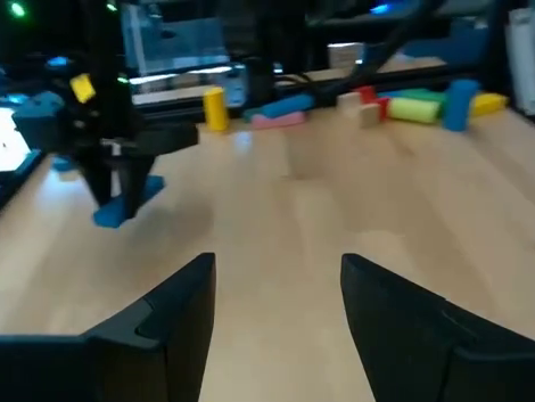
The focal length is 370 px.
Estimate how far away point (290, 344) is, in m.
0.277
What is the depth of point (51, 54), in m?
0.292
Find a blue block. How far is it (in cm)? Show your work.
Position in the image: (463, 89)
Edge pixels: (450, 130), (466, 80)
Size in the image = sqrt((466 - 450)**2 + (130 - 80)**2) = 52 px
Actual size ~ 6.3 cm
Distance = focal length * actual size / size in the image = 370 * 6.3 / 52 = 44.8 cm
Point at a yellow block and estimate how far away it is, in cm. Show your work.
Position in the image: (215, 107)
Edge pixels: (212, 88), (218, 130)
Size in the image = sqrt((218 - 212)**2 + (130 - 88)**2) = 42 px
Actual size ~ 6.2 cm
Distance = focal length * actual size / size in the image = 370 * 6.2 / 42 = 54.6 cm
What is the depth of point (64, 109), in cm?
29.2
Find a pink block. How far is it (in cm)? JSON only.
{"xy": [294, 119], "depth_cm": 55.6}
